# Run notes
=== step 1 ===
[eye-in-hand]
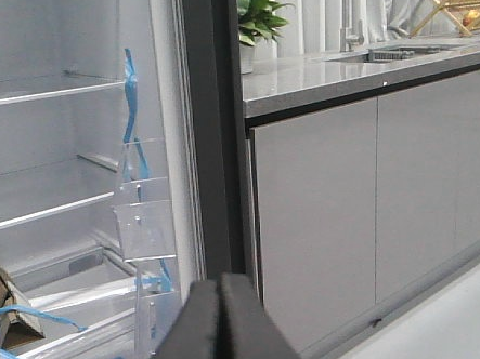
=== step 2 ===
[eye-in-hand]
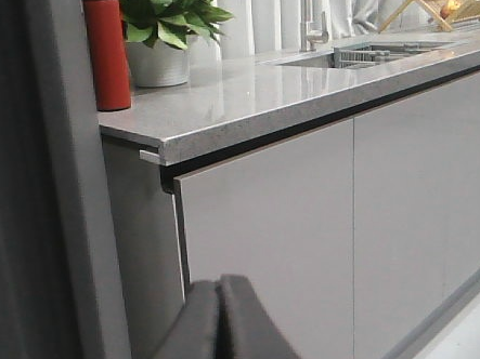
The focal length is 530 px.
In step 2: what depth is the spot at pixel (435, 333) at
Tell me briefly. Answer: Its depth is about 5.7 feet.
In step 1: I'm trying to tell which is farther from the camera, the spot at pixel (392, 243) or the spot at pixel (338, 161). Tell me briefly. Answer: The spot at pixel (392, 243) is further.
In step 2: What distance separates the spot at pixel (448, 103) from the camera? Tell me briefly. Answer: 4.7 feet, roughly.
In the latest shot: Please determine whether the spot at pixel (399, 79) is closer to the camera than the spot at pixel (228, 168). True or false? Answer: false
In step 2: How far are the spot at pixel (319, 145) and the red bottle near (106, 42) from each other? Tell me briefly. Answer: ~1.4 feet
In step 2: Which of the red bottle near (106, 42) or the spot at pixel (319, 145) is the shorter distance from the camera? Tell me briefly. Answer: It's the red bottle near (106, 42).
